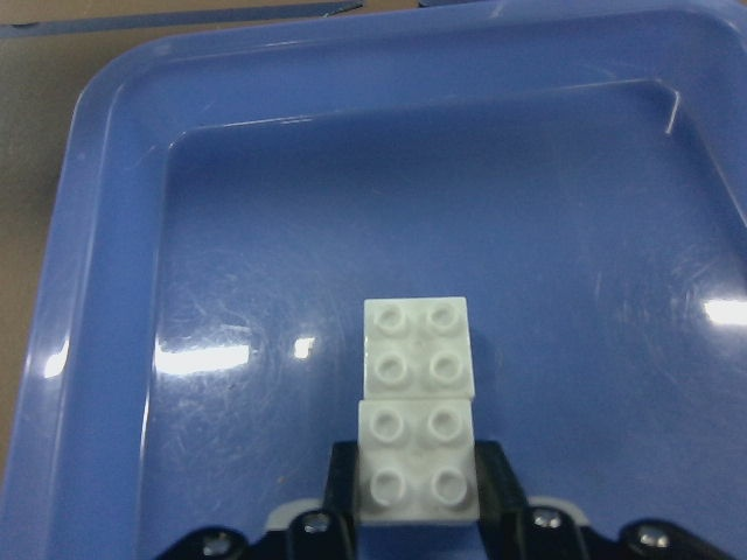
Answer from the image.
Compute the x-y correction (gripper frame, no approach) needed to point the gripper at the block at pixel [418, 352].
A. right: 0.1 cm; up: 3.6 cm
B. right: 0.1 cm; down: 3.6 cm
A
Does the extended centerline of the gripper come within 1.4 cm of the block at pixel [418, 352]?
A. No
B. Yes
A
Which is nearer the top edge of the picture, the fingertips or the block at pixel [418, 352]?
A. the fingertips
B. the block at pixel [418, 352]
B
